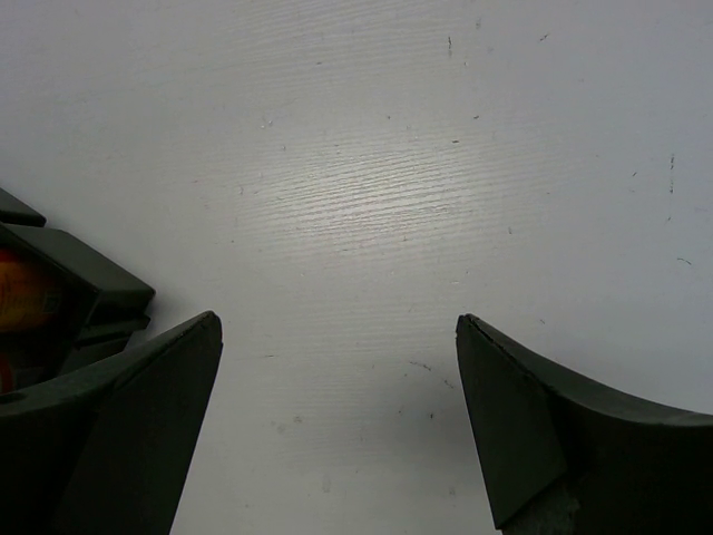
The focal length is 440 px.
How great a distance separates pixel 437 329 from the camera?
0.31 meters

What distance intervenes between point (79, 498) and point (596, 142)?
13.00 inches

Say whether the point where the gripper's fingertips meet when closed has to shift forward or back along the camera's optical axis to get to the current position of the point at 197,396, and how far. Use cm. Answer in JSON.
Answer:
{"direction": "back", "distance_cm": 2.3}

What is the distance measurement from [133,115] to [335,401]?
0.928 feet

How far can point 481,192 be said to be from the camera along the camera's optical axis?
0.31 m

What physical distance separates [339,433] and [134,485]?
0.813ft

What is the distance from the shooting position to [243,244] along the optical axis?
338mm

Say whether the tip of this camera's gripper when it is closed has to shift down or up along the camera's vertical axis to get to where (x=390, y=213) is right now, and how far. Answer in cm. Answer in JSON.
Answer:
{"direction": "up", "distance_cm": 6.1}

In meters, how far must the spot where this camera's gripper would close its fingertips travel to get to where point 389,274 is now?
0.17

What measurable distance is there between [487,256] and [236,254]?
188 mm

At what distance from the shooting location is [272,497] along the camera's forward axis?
1.099ft

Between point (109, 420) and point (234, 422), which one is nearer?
point (109, 420)

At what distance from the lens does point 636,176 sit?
289 mm

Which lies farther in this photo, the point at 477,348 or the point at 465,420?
the point at 465,420

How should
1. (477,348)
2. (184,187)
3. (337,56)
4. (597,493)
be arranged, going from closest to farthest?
(597,493) → (477,348) → (337,56) → (184,187)

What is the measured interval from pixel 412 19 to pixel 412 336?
230mm

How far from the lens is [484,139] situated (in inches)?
12.08

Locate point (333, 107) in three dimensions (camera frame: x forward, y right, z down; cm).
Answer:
(32.6, -1.7, -12.5)

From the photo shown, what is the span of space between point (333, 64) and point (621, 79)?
20.1 cm

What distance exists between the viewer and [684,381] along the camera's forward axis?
285 millimetres

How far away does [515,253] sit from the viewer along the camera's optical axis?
303 mm

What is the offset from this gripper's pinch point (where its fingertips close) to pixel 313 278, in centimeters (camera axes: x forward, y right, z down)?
(17.9, -2.6, -1.4)

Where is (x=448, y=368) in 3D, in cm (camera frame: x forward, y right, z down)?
(31.2, 6.5, 6.7)

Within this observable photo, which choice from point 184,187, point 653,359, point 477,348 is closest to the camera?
point 477,348

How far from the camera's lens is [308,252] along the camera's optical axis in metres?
0.33

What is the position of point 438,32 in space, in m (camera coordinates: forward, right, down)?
(0.312, 0.059, -0.174)

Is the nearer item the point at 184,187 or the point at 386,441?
the point at 386,441
